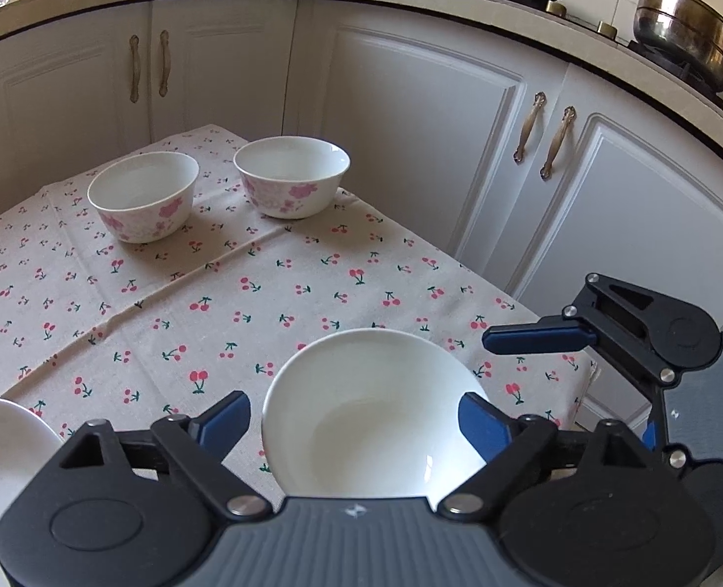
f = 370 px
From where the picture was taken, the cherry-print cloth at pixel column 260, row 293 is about 10.8 inches away.
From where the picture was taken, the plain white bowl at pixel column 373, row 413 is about 6.2 inches away.
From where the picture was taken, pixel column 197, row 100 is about 26.5 inches away.
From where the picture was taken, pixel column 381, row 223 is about 14.4 inches away.
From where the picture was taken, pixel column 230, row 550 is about 1.8 inches away.
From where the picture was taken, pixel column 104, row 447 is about 2.7 inches away.
